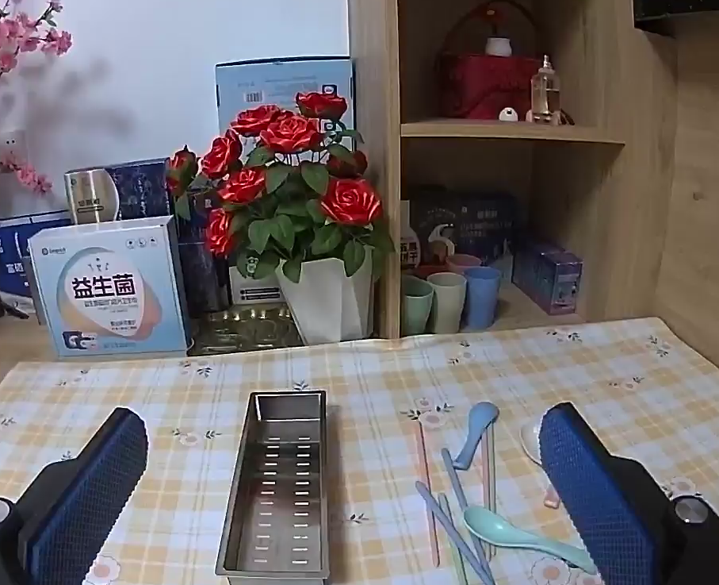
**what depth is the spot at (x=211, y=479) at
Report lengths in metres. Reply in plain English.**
Depth: 0.51 metres.

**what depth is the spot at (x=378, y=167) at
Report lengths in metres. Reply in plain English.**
Depth: 0.75 metres.

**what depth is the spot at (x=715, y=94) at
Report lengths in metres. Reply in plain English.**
Depth: 0.61 metres.

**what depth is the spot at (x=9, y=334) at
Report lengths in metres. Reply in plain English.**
Depth: 0.88 metres.

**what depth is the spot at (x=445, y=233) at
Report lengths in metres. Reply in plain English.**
Depth: 0.97 metres.

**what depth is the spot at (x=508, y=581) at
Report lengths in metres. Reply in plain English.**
Depth: 0.38 metres.

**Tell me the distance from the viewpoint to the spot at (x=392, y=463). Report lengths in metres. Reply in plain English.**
That's 0.55 metres.

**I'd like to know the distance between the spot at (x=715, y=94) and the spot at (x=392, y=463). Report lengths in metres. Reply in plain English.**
Best guess: 0.77 metres.

